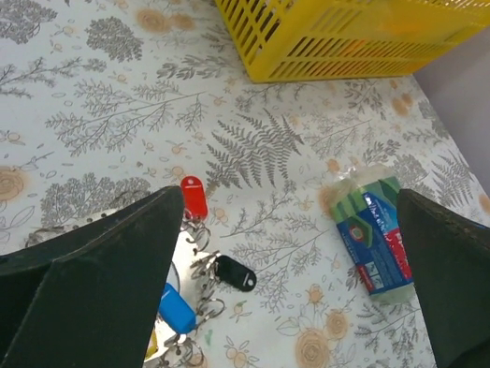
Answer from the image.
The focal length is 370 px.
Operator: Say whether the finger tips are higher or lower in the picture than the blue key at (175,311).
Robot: Higher.
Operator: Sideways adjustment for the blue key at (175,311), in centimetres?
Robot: 9.4 cm to the left.
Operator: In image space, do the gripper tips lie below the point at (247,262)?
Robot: No.
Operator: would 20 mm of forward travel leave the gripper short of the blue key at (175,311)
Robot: No.
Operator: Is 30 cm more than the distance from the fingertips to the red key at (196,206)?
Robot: Yes.
